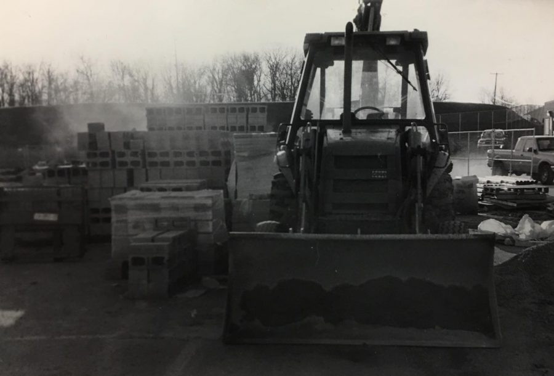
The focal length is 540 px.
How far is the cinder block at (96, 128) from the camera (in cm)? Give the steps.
Endpoints: (87, 128), (105, 127)
Physical size ≈ 35.6 cm
Size in pixels = √((105 − 87)² + (128 − 127)²) = 18 px
Depth = focal length × physical size ÷ size in pixels = 540 × 35.6 ÷ 18 = 1068.0 cm
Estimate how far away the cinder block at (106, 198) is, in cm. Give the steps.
Endpoints: (106, 187), (106, 207)
Physical size ≈ 36.2 cm
Size in pixels = 207 − 187 = 20 px
Depth = focal length × physical size ÷ size in pixels = 540 × 36.2 ÷ 20 = 977.4 cm
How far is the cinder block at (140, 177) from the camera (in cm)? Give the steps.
Endpoints: (137, 168), (137, 186)
Physical size ≈ 33.9 cm
Size in pixels = 186 − 168 = 18 px
Depth = focal length × physical size ÷ size in pixels = 540 × 33.9 ÷ 18 = 1017.0 cm
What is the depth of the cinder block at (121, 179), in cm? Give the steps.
Endpoints: (120, 169), (120, 187)
Physical size ≈ 33.4 cm
Size in pixels = 187 − 169 = 18 px
Depth = focal length × physical size ÷ size in pixels = 540 × 33.4 ÷ 18 = 1002.0 cm
